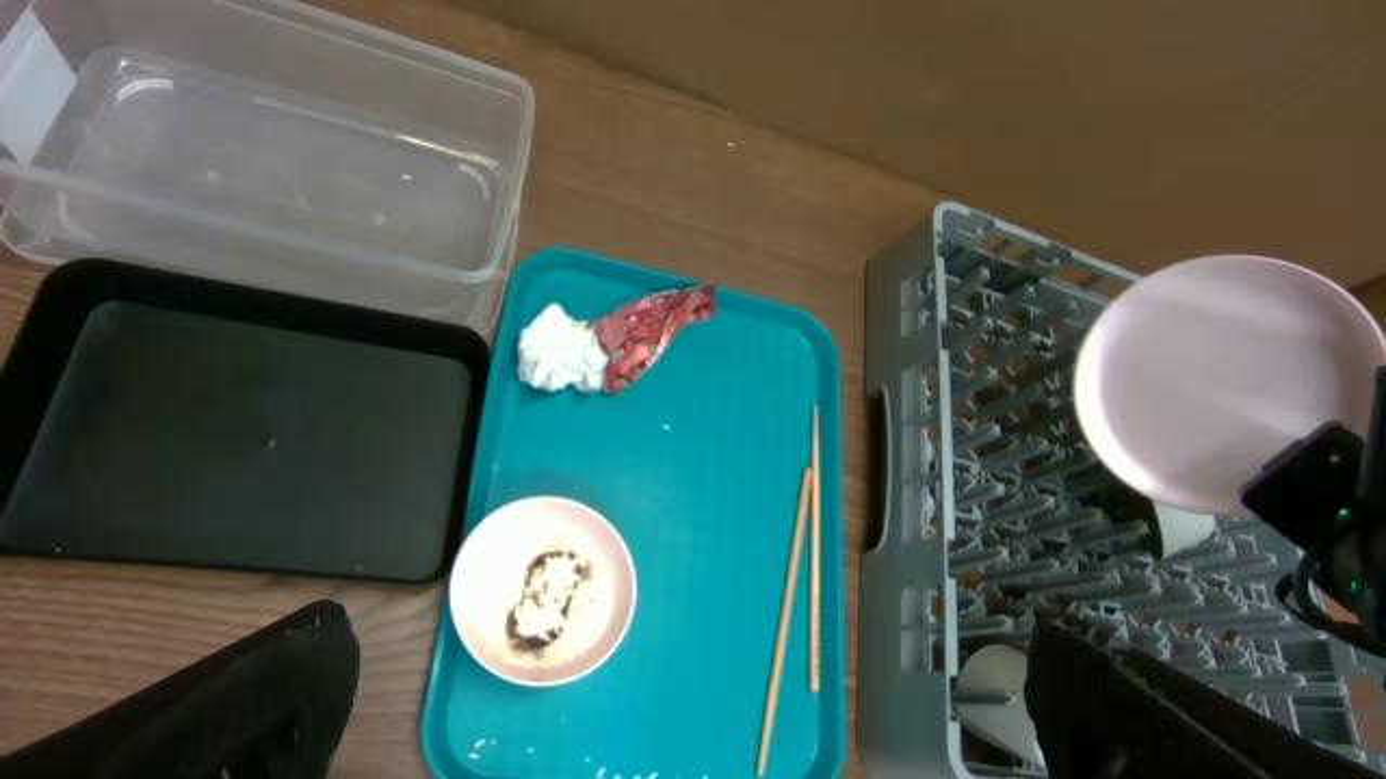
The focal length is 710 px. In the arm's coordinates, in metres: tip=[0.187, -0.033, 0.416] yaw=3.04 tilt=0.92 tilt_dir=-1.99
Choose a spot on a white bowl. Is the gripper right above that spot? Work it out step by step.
White bowl: at (535, 526)
Where the gripper would land: (449, 678)
Gap right in the image ≈ 0.043 m
Gap up in the image ≈ 0.098 m
Image right, in the arm's axes = (cos(yaw), sin(yaw)) = (cos(3.04), sin(3.04)) = (-0.995, 0.101)
Image up, in the arm's axes = (-sin(yaw), cos(yaw)) = (-0.101, -0.995)
Move = gap right × image right + gap up × image up = 0.043 × (-0.995, 0.101) + 0.098 × (-0.101, -0.995) = (-0.053, -0.093) m
Target = tip + move = (0.187, -0.033) + (-0.053, -0.093) = (0.134, -0.126) m
Length of the move = √((-0.053)² + (-0.093)²) = 0.107 m
Lined up (within 0.02 m)? 0.107 ≥ 0.02, so no
